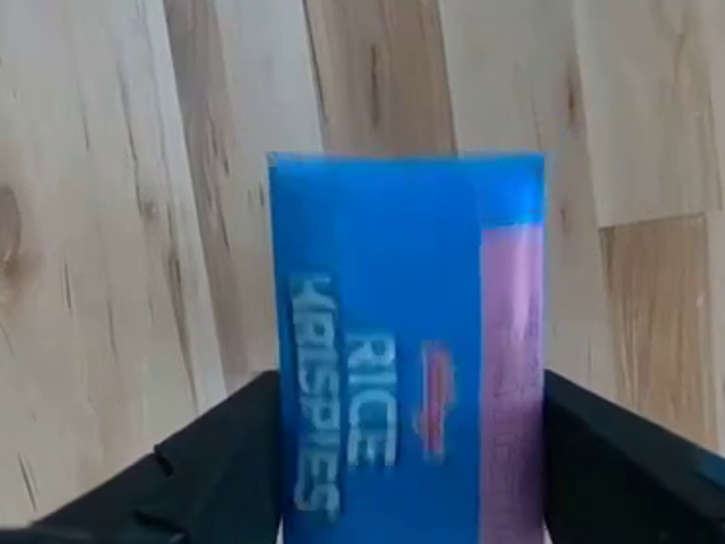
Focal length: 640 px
The actual distance between pixel (81, 252) and pixel (219, 289) is close to 4.7cm.
The camera's distance to pixel (207, 254) comes out to 21.1cm.
The camera is separated from pixel (2, 493) by 21.1cm.
Measured from the camera, pixel (81, 252) is 20.9cm away.
Relative to the camera, pixel (281, 112) sits at a depth of 21.0cm.
The actual distance between pixel (207, 254) and pixel (2, 493) is close to 10.8cm.
The camera's distance to pixel (219, 289) comes out to 21.2cm.
